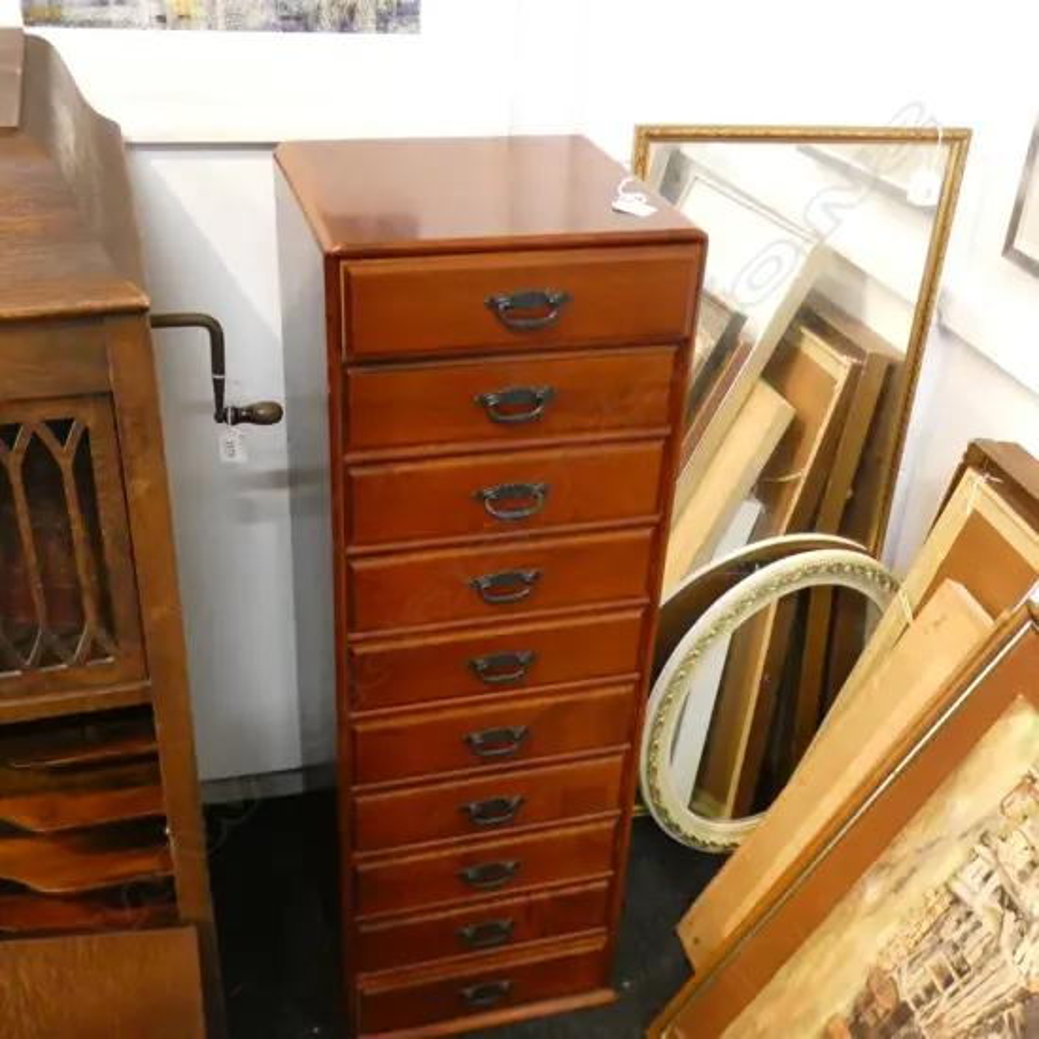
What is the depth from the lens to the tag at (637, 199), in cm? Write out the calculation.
Edges: (612, 208), (657, 208)
True span across the view ≈ 5.3 cm
Span in pixels = 657 − 612 = 45 px
Focal length ≈ 1480 px
Depth = focal length × true span / span in pixels = 1480 × 5.3 / 45 = 174.3 cm
